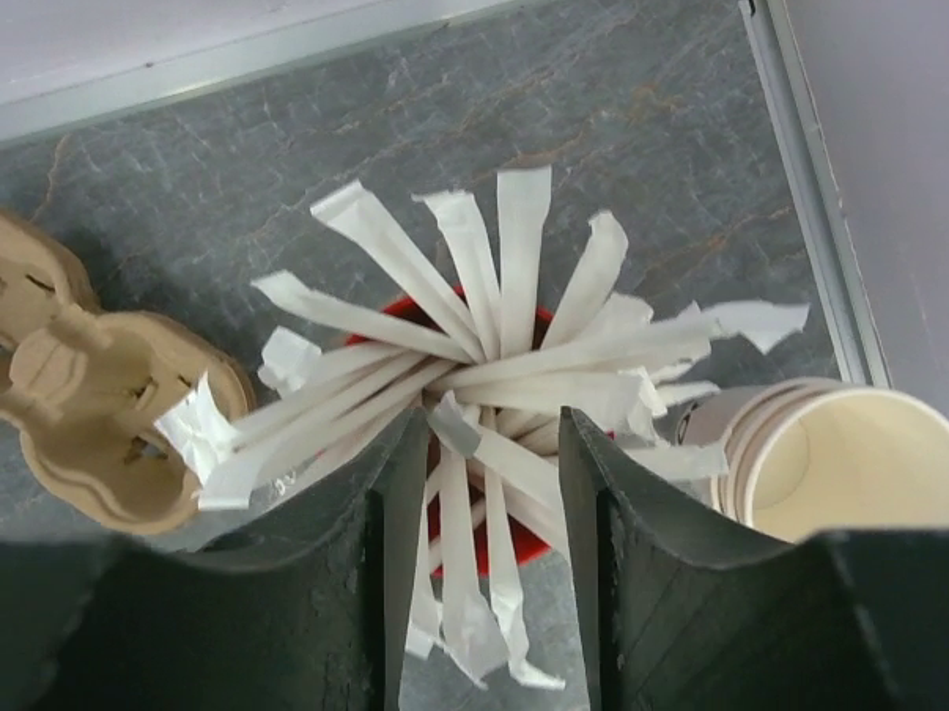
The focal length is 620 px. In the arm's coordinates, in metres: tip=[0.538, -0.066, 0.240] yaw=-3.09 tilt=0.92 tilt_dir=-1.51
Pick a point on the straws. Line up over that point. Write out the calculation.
Straws: at (472, 320)
Going straight down, the gripper lands at: (494, 405)
Offset right in the image ~ -0.007 m
Offset up in the image ~ 0.029 m
Image right, in the arm's axes = (cos(yaw), sin(yaw)) = (cos(-3.09), sin(-3.09)) = (-0.999, -0.052)
Image up, in the arm's axes = (-sin(yaw), cos(yaw)) = (0.052, -0.999)
Move = offset right * image right + offset up * image up = -0.007 * (-0.999, -0.052) + 0.029 * (0.052, -0.999) = (0.009, -0.029) m
New position = tip + move = (0.538, -0.066) + (0.009, -0.029) = (0.547, -0.095) m
Distance to move = sqrt(0.009**2 + (-0.029)**2) = 0.030 m
Lined up to begin with (within 0.02 m)? 0.030 >= 0.02, so no
